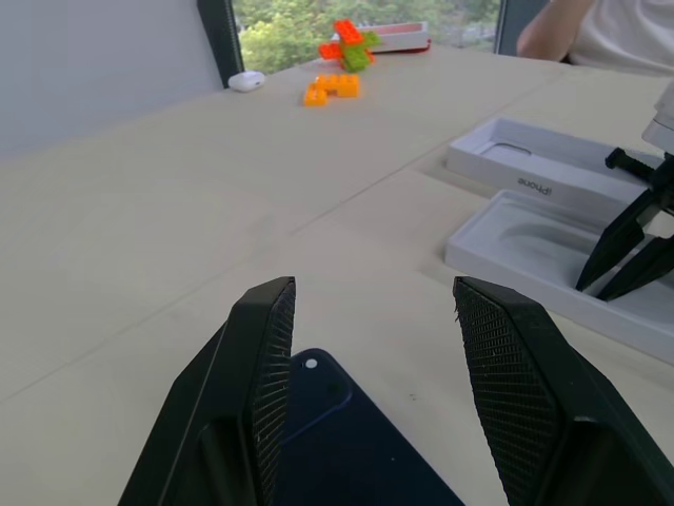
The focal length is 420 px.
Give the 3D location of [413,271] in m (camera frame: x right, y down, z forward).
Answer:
(0.051, 0.010, 0.289)

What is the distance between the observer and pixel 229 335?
0.07m

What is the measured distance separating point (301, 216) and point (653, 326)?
249 mm

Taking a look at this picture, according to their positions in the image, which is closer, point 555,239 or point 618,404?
point 618,404

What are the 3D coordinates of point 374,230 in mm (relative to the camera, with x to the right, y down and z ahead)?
(28, -21, 329)

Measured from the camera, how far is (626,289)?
0.811 ft

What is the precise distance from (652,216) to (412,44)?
23.27 inches

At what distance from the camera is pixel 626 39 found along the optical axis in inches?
32.26

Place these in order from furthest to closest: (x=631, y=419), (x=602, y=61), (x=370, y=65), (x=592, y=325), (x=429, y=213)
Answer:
(x=602, y=61) → (x=370, y=65) → (x=429, y=213) → (x=592, y=325) → (x=631, y=419)

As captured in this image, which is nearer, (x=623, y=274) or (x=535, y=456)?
(x=535, y=456)

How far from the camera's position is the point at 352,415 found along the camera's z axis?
0.21 metres

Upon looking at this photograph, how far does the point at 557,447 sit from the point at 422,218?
0.28m

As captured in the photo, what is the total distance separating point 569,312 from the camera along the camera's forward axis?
0.816 feet

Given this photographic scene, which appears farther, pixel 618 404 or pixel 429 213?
pixel 429 213

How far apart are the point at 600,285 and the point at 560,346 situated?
0.23 metres

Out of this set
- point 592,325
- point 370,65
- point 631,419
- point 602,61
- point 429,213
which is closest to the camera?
point 631,419

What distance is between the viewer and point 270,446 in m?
0.07

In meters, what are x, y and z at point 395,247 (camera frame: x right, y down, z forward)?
(0.042, -0.007, 0.311)

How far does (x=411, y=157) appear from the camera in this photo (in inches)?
16.52

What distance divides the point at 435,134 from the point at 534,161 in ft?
0.36

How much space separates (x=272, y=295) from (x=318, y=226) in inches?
10.13

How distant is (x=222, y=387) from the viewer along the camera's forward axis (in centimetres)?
6.3

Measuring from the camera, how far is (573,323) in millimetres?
247
